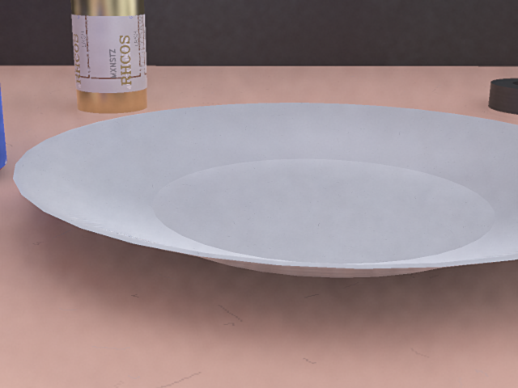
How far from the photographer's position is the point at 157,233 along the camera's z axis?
0.280m

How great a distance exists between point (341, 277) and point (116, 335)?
8.3cm

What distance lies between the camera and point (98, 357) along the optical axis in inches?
8.11

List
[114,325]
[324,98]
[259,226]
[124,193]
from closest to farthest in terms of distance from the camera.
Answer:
[114,325]
[259,226]
[124,193]
[324,98]

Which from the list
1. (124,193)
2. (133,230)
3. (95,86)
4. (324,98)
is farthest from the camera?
(324,98)

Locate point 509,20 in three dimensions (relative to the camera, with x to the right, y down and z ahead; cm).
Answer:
(27.2, -18.8, 81.3)

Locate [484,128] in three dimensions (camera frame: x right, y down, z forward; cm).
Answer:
(12.0, -3.5, 40.0)

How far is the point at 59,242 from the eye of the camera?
290mm

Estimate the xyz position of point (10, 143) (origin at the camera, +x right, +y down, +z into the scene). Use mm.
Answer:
(-149, -30, 448)

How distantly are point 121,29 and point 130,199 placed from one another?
240 mm

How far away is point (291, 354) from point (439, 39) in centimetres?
66.7

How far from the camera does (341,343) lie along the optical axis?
21.5cm

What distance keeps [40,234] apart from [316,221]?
0.111 meters

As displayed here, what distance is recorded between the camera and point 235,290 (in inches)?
9.82

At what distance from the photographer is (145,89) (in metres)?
0.558

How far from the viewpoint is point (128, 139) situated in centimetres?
38.3

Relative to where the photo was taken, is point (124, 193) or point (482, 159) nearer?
point (124, 193)

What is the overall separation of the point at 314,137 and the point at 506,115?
0.201 meters

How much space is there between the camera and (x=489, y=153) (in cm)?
37.9

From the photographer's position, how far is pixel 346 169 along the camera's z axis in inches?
15.14

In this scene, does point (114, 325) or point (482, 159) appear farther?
point (482, 159)

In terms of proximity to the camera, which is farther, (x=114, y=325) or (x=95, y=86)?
(x=95, y=86)

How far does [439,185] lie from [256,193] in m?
0.089
